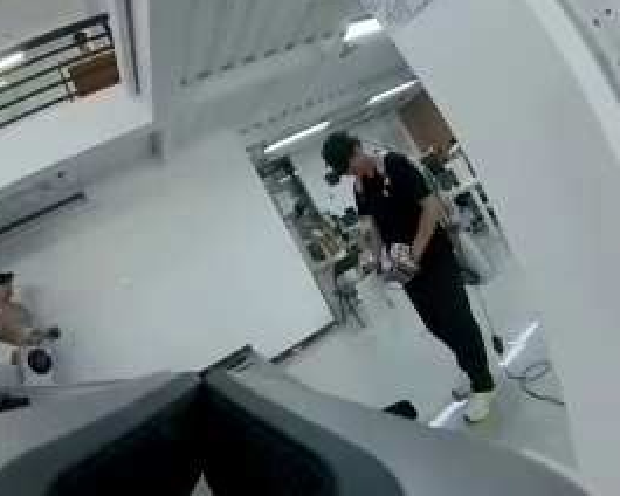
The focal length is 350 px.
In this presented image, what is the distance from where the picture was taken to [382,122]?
19.003ft

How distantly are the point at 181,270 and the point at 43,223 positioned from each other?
1665 millimetres

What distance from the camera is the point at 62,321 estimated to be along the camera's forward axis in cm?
315.1

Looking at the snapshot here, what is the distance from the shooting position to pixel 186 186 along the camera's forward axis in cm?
385.0

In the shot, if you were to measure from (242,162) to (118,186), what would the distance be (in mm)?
1528

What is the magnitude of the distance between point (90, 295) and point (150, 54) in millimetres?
2646

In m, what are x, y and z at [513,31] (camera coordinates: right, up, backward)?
(0.283, 0.267, -0.406)

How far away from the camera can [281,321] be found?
4147mm

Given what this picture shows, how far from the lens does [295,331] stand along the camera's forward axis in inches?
165.50

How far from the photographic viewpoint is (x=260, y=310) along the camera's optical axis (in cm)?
406.3

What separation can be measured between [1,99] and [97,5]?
4.804 feet

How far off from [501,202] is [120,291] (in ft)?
12.32

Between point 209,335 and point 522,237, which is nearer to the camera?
point 522,237

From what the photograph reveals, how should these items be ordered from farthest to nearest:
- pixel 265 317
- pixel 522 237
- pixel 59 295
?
pixel 265 317 → pixel 59 295 → pixel 522 237

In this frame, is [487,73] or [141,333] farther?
[141,333]

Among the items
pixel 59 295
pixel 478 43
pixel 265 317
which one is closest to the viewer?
pixel 478 43

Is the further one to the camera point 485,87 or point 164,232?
point 164,232

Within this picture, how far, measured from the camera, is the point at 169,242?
371.4cm

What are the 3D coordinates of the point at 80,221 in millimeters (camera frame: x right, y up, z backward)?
(-2488, 252, -3301)

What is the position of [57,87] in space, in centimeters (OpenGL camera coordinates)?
(-238.3, 154.7, -258.0)

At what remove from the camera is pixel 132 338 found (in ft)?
11.38

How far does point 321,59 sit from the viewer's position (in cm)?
364.8

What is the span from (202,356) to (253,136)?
9.647 ft
